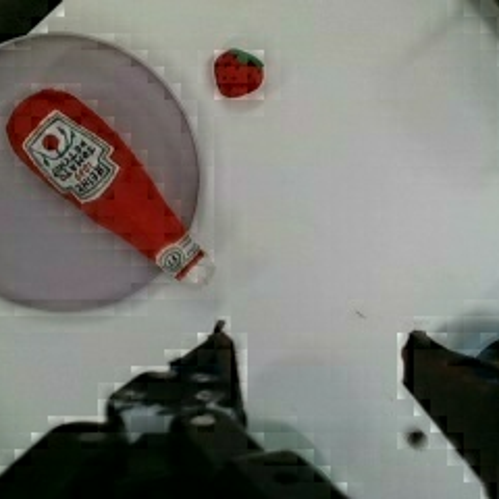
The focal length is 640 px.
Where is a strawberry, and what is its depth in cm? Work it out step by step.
Position in the image: (238, 71)
Edges: (215, 72), (263, 72)
Apparent size = 263 - 215 = 48 px
Physical size ≈ 4.2 cm
Depth = focal length * physical size / apparent size = 640 * 4.2 / 48 = 56.0 cm
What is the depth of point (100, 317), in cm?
58.6
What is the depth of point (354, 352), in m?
0.592
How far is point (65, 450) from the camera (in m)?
0.100
